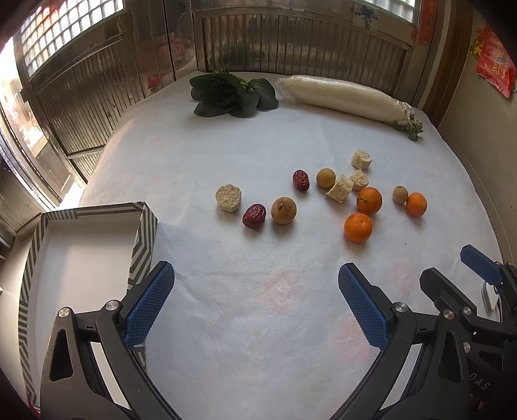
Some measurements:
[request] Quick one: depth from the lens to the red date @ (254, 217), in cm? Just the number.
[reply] 19.6
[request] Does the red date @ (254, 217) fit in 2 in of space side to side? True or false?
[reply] True
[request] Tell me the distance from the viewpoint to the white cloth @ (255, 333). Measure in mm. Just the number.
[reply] 149
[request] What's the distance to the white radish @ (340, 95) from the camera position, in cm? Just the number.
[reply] 31.5
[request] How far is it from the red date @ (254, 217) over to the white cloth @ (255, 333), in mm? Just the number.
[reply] 109
